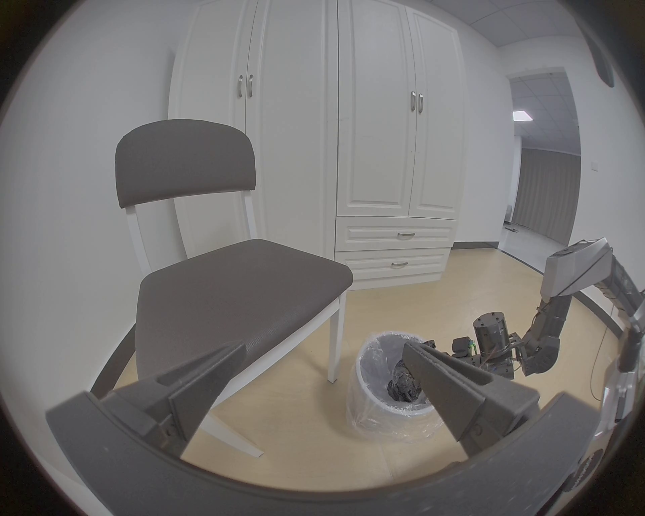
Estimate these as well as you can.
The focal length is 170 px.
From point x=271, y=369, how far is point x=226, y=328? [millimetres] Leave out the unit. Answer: 486
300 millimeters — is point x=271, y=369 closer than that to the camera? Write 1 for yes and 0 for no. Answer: 0
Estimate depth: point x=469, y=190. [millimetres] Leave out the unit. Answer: 1358
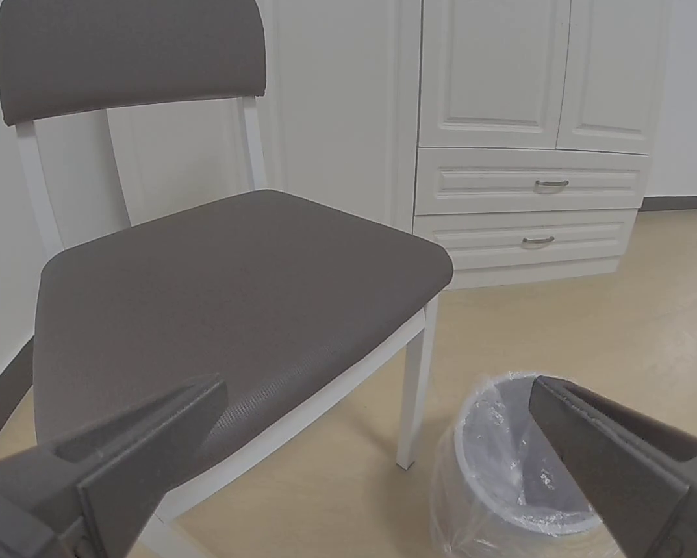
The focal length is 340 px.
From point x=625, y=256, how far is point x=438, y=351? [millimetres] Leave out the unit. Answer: 981
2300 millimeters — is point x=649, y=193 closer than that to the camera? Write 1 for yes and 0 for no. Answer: 1
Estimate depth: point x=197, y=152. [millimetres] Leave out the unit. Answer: 759
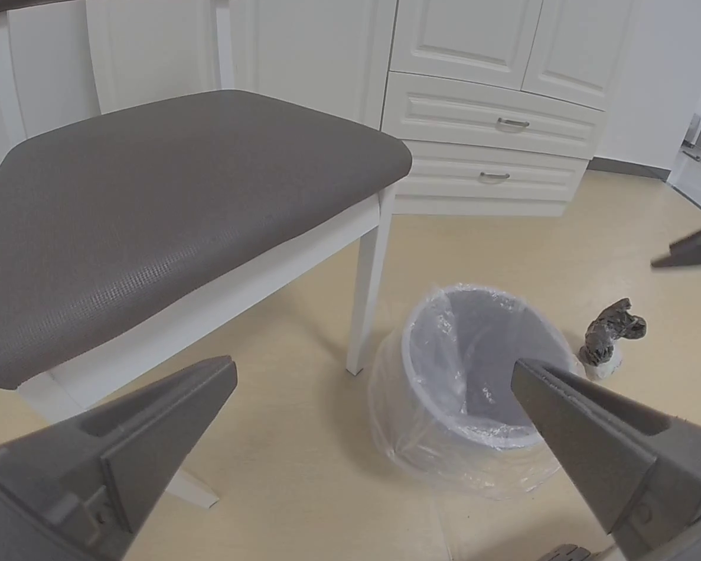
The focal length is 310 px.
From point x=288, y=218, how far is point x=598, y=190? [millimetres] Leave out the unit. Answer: 1800
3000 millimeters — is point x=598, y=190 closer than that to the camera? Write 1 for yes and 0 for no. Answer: 1
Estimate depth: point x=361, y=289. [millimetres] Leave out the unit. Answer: 428
